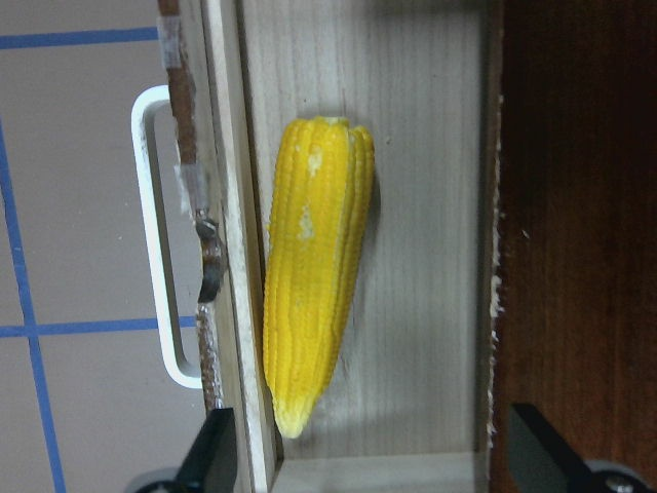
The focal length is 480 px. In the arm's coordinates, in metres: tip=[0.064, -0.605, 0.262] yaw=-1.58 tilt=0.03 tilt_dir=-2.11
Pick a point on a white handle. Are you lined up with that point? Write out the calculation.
White handle: at (154, 98)
Spot straight below the gripper: (349, 325)
Error right in the picture ≈ -0.099 m
Error up in the picture ≈ 0.126 m
Picture right, in the arm's axes = (cos(yaw), sin(yaw)) = (cos(-1.58), sin(-1.58)) = (-0.009, -1.000)
Picture up, in the arm's axes = (-sin(yaw), cos(yaw)) = (1.000, -0.009)
Move = error right × picture right + error up × picture up = -0.099 × (-0.009, -1.000) + 0.126 × (1.000, -0.009) = (0.127, 0.098) m
Target = tip + move = (0.064, -0.605) + (0.127, 0.098) = (0.191, -0.507) m
Distance to move = √(0.127² + 0.098²) = 0.160 m
Lined up (within 0.02 m)? 0.160 ≥ 0.02, so no
